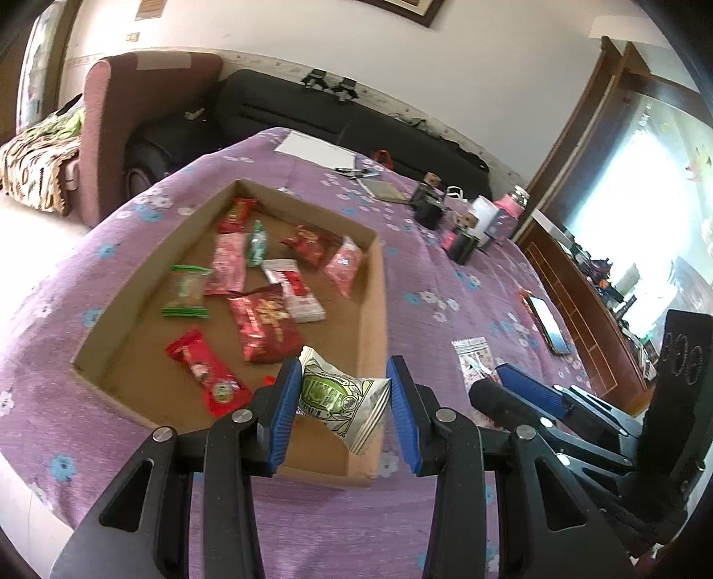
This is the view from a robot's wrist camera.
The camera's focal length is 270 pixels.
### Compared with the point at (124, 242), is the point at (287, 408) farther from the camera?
No.

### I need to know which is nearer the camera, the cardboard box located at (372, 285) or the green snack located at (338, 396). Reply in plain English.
The green snack is in front.

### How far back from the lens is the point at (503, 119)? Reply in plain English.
The depth is 136.3 cm.

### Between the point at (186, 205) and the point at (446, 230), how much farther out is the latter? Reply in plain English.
Around 28.9 cm deeper.

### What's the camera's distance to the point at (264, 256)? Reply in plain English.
That's 27.9 cm.

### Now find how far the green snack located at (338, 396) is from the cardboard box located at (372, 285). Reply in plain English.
Roughly 19.7 cm in a straight line.

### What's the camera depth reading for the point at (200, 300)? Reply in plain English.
I'd say 20.2 cm.

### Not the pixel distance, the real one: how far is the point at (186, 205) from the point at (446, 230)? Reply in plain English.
~51.5 cm

